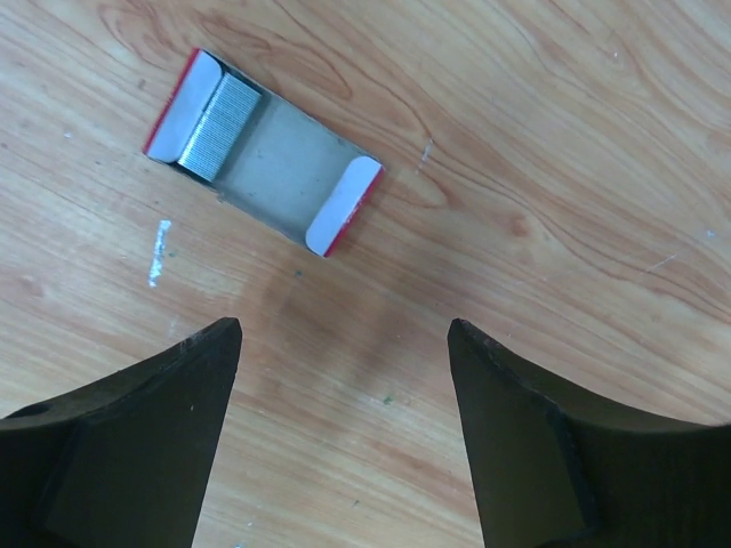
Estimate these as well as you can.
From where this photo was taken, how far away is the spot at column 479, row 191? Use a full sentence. As far as I can tell, the spot at column 479, row 191 is 0.167 metres from the camera.
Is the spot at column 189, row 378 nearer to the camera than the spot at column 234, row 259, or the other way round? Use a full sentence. In the depth comparison of the spot at column 234, row 259 and the spot at column 189, row 378, the closer one is the spot at column 189, row 378.
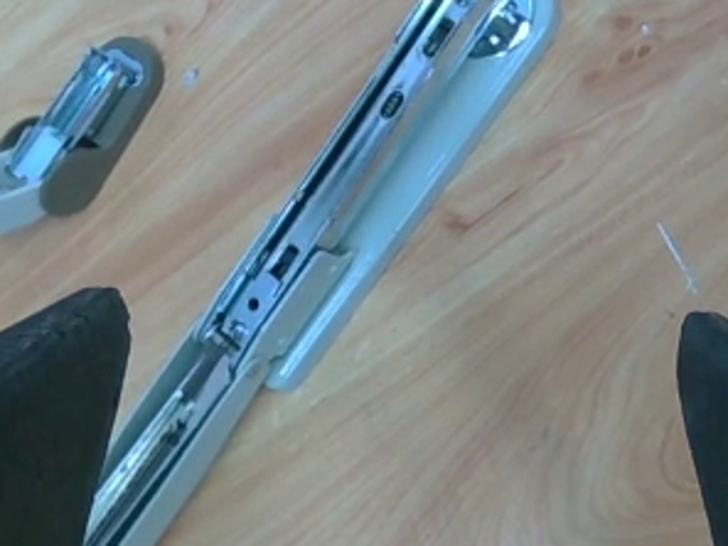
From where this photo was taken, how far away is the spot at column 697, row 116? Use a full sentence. As far as I can tell, the spot at column 697, row 116 is 0.272 metres from the camera.
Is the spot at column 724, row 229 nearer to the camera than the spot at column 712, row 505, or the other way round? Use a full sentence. In the depth comparison of the spot at column 712, row 505 and the spot at column 724, row 229, the closer one is the spot at column 712, row 505.
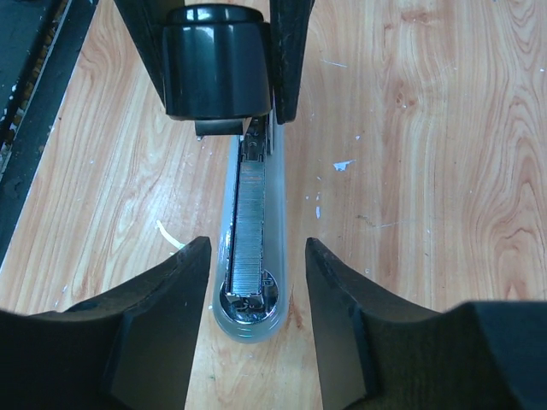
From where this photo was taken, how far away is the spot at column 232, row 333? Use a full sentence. As far as I can tell, the spot at column 232, row 333 is 0.150 metres from the camera.
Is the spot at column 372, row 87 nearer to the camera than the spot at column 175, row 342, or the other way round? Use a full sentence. In the depth comparison of the spot at column 175, row 342 and the spot at column 372, row 87, the closer one is the spot at column 175, row 342.
